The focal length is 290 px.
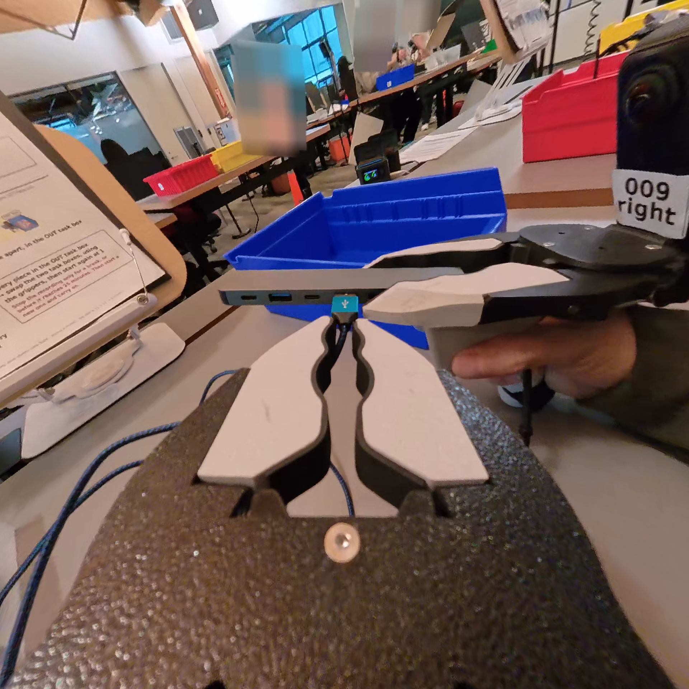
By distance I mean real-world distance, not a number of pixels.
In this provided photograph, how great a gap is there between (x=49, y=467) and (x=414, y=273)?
1.493ft

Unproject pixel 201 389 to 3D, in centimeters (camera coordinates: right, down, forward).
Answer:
(-17.7, 5.6, 35.9)

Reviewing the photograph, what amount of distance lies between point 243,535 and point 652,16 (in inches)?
50.22

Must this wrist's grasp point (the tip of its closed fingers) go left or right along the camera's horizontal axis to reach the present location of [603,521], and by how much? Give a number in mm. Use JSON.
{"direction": "right", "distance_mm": 144}

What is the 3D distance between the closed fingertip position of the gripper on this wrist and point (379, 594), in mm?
111

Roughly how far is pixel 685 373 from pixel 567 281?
0.09 m

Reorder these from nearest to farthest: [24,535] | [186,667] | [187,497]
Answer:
[186,667]
[187,497]
[24,535]

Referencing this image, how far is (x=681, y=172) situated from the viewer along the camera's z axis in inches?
4.86

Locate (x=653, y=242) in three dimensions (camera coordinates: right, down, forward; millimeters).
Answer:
(150, -50, 141)

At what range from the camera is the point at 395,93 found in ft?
8.90

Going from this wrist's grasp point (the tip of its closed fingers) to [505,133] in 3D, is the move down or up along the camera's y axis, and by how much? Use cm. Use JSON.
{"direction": "up", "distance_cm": 52.7}

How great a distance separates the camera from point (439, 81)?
279.1 centimetres

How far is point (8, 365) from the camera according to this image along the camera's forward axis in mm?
287

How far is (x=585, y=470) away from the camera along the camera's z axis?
17.9 cm

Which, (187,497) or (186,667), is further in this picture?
(187,497)

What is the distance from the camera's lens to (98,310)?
0.33 meters

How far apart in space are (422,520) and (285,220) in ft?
1.52

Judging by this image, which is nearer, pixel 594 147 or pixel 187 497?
pixel 187 497

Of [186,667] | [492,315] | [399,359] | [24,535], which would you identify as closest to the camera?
[186,667]

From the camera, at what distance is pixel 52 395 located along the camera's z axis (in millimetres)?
435

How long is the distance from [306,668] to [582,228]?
22.5 centimetres

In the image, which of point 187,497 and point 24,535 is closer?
point 187,497

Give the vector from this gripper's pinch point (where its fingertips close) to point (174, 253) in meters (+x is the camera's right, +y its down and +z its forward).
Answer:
(-0.227, -0.111, 0.244)

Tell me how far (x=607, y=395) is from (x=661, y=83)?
0.480 ft

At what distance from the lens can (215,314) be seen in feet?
1.65

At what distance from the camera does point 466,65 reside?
2.94 meters

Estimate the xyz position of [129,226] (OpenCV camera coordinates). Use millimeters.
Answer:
(-271, -149, 364)
